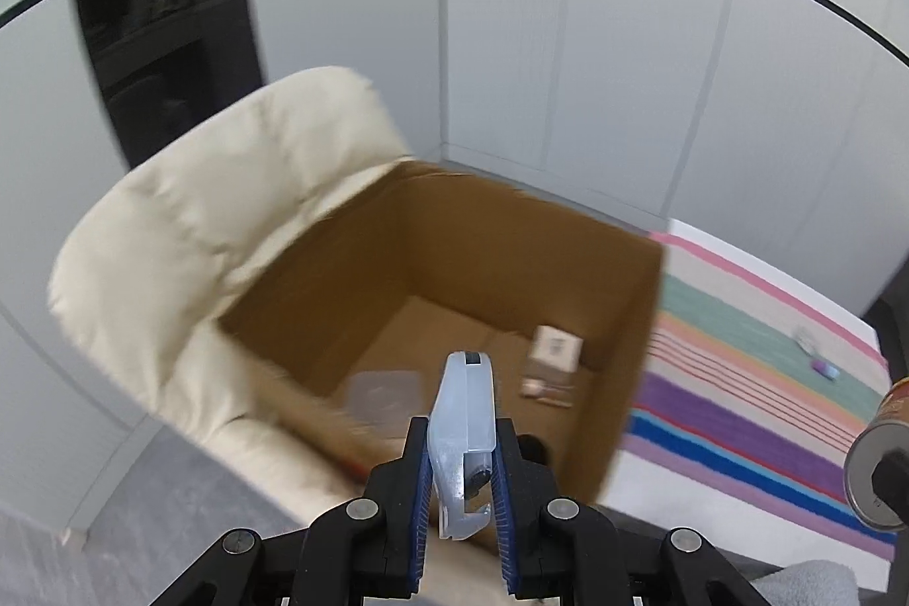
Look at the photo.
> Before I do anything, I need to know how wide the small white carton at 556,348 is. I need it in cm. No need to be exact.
6 centimeters.
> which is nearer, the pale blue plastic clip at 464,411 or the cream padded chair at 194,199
The pale blue plastic clip.
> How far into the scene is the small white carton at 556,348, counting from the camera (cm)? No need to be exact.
47 centimeters.
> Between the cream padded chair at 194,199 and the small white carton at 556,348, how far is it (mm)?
448 millimeters.
